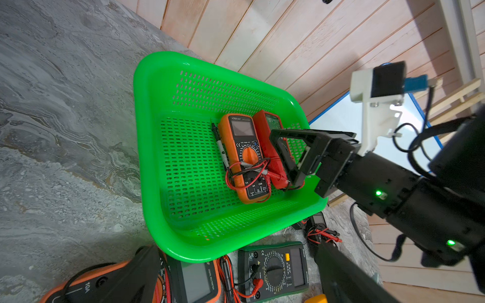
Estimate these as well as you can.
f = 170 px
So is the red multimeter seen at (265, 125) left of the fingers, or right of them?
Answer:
right
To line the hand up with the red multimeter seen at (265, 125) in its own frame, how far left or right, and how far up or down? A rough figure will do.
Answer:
right by 0.06 metres, down by 0.03 metres
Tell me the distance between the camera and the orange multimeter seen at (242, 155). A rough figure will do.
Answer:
0.32 metres
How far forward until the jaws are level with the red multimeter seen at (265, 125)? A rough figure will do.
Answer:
0.30 metres
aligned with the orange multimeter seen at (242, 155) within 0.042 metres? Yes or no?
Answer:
no
